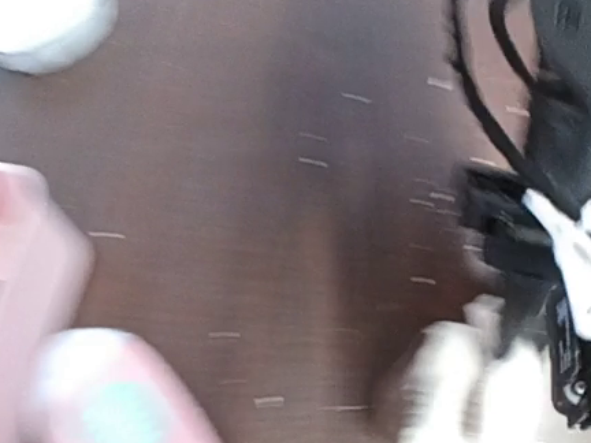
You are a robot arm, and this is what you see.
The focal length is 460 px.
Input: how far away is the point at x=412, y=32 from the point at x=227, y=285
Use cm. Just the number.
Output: 26.6
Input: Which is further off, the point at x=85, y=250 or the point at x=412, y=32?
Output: point at x=412, y=32
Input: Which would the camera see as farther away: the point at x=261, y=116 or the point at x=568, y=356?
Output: point at x=261, y=116
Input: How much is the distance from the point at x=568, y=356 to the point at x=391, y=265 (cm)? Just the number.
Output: 15.7
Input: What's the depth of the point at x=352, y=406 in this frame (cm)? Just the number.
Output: 24.3
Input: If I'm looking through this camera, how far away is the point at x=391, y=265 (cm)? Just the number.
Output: 27.9
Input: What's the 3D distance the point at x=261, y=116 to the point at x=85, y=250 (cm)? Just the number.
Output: 16.0
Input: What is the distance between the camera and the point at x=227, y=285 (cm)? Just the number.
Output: 28.2
